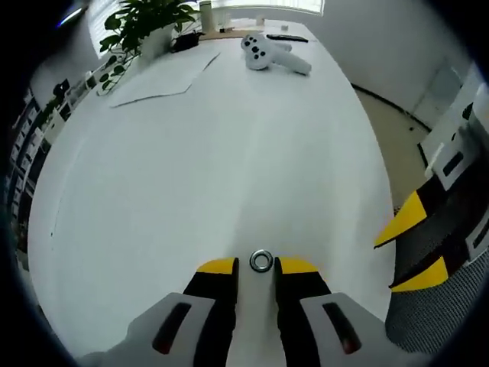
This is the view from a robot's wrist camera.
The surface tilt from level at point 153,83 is 0°.
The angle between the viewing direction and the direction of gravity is 26°.
